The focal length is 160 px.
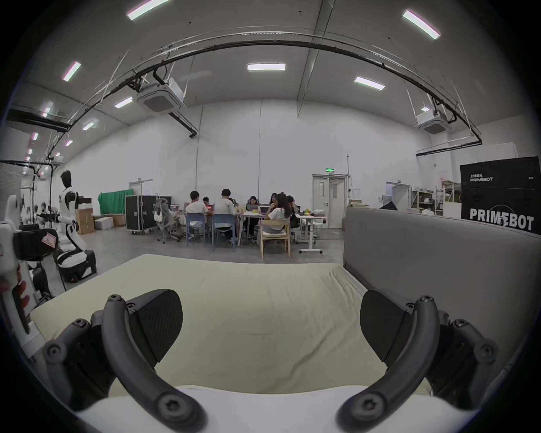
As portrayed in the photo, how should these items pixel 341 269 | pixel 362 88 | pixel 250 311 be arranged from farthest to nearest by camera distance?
pixel 362 88
pixel 341 269
pixel 250 311

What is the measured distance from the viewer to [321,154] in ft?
19.677

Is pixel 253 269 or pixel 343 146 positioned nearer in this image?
pixel 253 269

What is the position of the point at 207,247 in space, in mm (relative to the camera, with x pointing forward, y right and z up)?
(3528, -1472, -716)

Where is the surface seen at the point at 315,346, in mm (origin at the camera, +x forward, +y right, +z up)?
(478, 176, -504)

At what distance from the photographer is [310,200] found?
617.6 cm

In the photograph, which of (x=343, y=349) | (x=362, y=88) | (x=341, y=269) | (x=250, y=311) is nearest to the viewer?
(x=343, y=349)

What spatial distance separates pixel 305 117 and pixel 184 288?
23.255ft

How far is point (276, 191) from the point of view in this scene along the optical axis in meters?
6.136

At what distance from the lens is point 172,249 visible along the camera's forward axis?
317.0 centimetres

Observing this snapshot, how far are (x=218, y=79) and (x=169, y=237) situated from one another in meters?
5.692

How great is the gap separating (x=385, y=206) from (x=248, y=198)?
4.669m

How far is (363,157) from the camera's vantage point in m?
6.001

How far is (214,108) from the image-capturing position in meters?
5.776

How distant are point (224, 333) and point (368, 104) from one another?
8510mm

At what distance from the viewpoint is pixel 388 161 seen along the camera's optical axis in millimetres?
5996

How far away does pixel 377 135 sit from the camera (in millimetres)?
5870

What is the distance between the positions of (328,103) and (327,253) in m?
6.520

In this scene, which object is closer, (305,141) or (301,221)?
(301,221)

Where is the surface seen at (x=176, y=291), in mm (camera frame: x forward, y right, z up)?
(823, -587, -462)

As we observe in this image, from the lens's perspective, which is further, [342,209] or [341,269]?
[342,209]

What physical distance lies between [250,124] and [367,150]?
5.229 metres

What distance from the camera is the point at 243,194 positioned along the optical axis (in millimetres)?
6139
